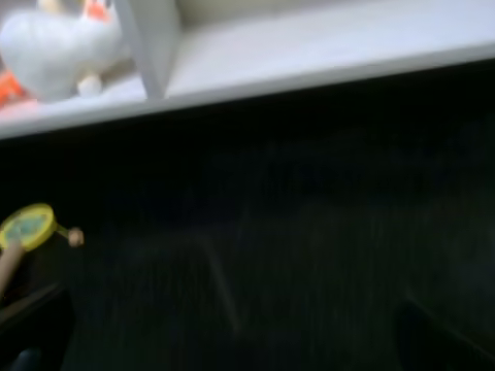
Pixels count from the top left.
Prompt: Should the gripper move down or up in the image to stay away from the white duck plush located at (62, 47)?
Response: down

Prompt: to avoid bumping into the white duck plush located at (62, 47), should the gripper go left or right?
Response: right

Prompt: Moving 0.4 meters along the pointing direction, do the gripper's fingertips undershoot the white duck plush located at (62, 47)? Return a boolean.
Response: false

